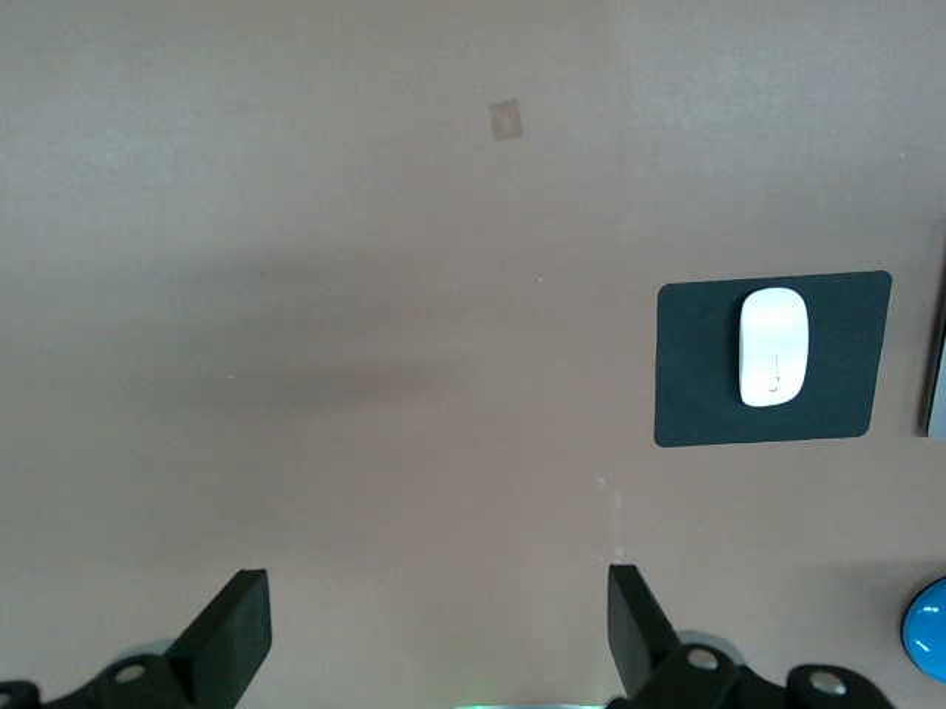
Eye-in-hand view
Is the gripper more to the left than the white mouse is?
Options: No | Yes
Yes
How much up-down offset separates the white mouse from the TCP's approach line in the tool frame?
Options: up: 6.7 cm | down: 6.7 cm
up: 6.7 cm
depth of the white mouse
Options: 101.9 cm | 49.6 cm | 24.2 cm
49.6 cm
